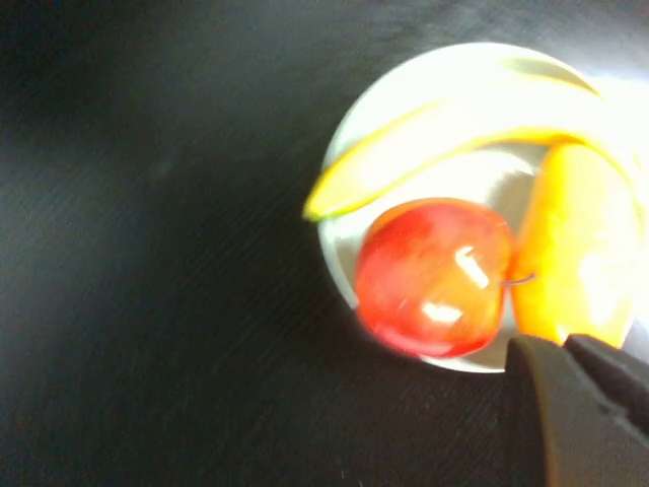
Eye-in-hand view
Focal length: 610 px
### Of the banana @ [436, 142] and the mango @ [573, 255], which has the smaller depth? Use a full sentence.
Checking the banana @ [436, 142] against the mango @ [573, 255], the one with less depth is the mango.

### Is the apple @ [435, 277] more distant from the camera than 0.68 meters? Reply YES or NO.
NO.

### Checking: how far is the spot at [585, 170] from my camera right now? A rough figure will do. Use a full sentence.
The range from the camera to the spot at [585, 170] is 32 centimeters.

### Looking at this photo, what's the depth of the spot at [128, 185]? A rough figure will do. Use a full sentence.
The camera sees the spot at [128, 185] at a depth of 38 centimeters.

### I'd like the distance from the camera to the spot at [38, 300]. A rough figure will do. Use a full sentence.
In this image, the depth of the spot at [38, 300] is roughly 38 centimeters.

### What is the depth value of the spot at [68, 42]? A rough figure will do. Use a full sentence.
Seen from the camera, the spot at [68, 42] lies at a depth of 40 centimeters.

